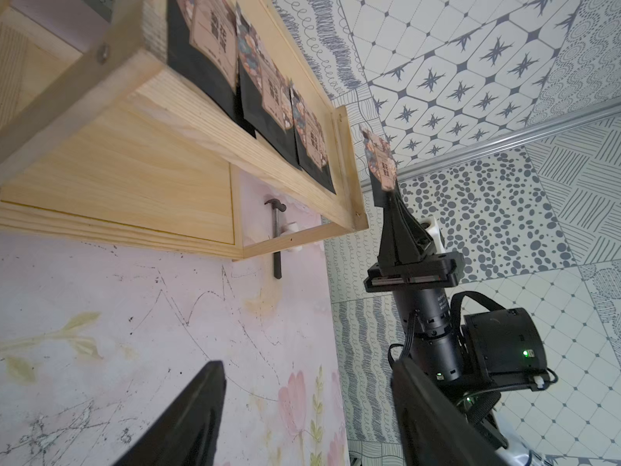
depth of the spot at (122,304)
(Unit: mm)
Close to 271 millimetres.

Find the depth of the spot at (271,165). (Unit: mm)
Close to 175 millimetres.

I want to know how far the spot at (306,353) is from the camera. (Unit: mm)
Looks like 589 millimetres.

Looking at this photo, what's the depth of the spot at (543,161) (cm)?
About 68.9 centimetres.

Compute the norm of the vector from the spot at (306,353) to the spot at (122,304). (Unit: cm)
Somewhere around 41.0 centimetres.

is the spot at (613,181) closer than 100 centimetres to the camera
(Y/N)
Y

